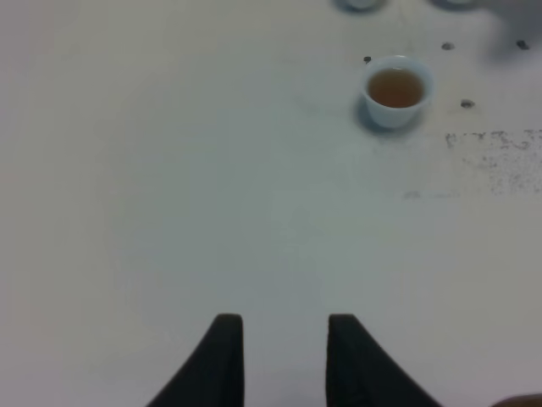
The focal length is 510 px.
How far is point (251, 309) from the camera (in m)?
0.35
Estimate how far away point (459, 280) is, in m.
0.35
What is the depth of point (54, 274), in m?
0.37
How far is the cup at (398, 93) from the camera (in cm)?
40.2
